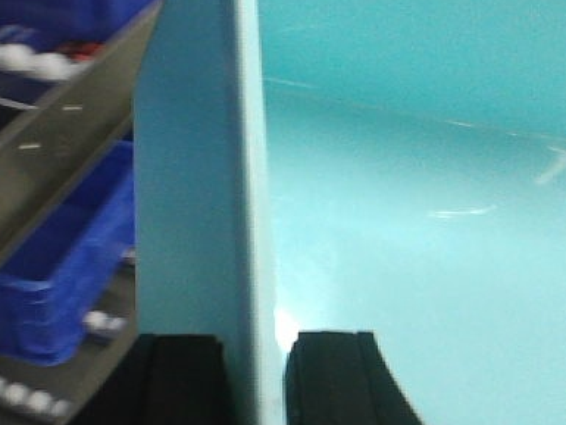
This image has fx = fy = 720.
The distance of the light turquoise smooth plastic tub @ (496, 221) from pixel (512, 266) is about 0.6in.
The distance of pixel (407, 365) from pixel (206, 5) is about 4.8in.
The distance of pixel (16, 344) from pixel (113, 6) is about 17.8in.
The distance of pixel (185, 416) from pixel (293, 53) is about 6.4in.
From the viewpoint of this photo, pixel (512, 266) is 9.6in away.
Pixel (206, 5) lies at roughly 5.5in from the camera.
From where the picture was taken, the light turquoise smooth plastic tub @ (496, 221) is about 9.8in away.
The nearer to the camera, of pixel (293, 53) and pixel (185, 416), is pixel (185, 416).
